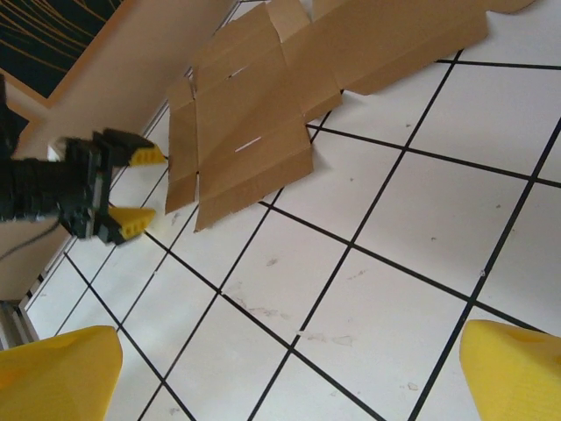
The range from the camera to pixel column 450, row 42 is 33.3 cm.
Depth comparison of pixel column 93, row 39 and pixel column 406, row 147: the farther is pixel column 93, row 39.
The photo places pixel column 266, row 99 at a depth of 43.8 cm.
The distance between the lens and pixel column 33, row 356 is 7.3 cm.
